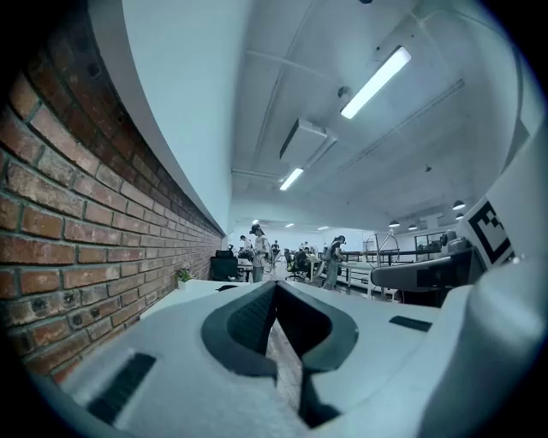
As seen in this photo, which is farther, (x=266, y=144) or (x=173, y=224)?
(x=266, y=144)

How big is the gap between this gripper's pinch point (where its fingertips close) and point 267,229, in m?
4.735

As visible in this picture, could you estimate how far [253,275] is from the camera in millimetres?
2530

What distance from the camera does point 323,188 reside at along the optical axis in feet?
14.594

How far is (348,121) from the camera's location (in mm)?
1872

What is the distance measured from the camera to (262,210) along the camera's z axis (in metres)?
4.405

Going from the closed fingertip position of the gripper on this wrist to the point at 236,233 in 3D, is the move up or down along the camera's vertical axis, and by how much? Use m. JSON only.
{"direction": "down", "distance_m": 0.520}

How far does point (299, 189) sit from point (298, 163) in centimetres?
205.1

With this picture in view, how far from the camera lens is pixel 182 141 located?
1.461 feet

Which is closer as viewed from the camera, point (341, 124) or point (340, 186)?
point (341, 124)

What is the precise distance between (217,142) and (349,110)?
1835mm

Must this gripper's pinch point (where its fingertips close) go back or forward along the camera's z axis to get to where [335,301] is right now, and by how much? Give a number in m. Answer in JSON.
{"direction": "back", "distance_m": 0.043}

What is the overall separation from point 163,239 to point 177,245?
22.6cm

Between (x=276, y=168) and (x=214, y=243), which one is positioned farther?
(x=276, y=168)

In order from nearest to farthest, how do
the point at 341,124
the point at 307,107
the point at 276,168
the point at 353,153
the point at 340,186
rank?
the point at 307,107 → the point at 341,124 → the point at 353,153 → the point at 276,168 → the point at 340,186

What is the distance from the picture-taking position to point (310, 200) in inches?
184.79

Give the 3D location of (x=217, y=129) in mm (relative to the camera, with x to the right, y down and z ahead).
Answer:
(-496, -783, 962)

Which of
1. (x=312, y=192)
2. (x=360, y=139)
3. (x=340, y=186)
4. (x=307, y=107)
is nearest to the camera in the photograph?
(x=307, y=107)

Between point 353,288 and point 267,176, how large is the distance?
392.0cm

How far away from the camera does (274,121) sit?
2.020 metres

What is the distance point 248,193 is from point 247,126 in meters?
2.550

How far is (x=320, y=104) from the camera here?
1619 mm

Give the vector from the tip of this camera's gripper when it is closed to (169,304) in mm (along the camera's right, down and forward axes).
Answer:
(-581, 424, 407)

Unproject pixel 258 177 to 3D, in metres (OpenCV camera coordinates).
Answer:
(-0.402, -1.030, 3.195)

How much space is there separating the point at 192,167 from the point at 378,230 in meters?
6.689

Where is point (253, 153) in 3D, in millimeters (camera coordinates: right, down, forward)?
(-466, -1496, 2800)

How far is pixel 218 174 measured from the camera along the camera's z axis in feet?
4.732
